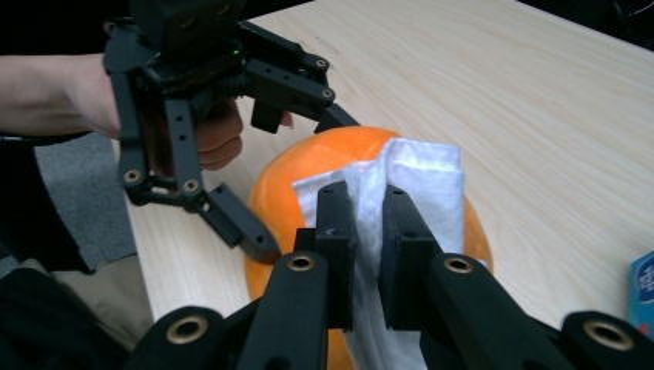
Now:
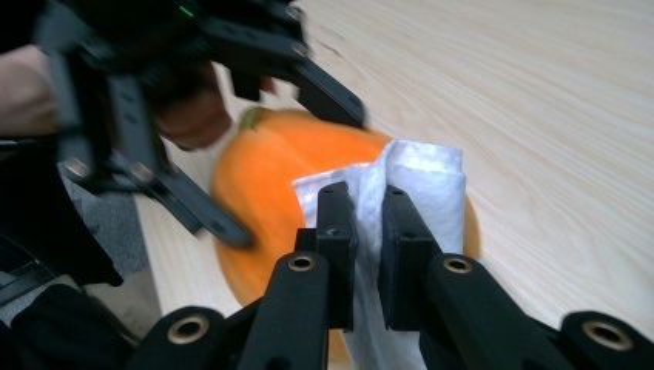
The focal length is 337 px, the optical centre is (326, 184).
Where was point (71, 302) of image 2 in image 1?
[43, 288]
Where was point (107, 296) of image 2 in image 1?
[78, 285]
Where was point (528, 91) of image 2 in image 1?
[502, 124]
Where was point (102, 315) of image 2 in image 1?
[75, 303]
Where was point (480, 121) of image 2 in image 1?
[459, 147]
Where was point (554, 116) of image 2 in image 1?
[522, 150]
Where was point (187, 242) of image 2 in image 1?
[176, 237]
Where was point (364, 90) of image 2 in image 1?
[356, 105]
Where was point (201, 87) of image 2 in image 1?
moved
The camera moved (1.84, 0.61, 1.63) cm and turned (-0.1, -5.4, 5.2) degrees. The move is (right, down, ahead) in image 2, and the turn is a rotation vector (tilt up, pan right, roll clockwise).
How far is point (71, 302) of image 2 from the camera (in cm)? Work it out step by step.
Match in image 1: (43, 288)
Lens distortion: small
Corrected for the turn = (43, 288) rotated by (0.1, 5.4, -5.2) degrees = (103, 302)
Parallax in x = 103 - 71 = 32 px
Pixels from centre = 103 - 326 = -223 px
Depth = (focal length × move right - pixels from centre × move ahead) / parallax = (337 × 1.84 - (-223) × 1.63) / 32 = (620.08 - (-363.49)) / 32 = 983.57 / 32 = 30.7 cm
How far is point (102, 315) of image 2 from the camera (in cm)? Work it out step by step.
Match in image 1: (75, 303)
Lens distortion: small
Corrected for the turn = (75, 303) rotated by (0.1, 5.4, -5.2) degrees = (132, 315)
Parallax in x = 132 - 102 = 30 px
Pixels from centre = 132 - 326 = -194 px
Depth = (focal length × move right - pixels from centre × move ahead) / parallax = (337 × 1.84 - (-194) × 1.63) / 30 = (620.08 - (-316.22)) / 30 = 936.3 / 30 = 31.2 cm
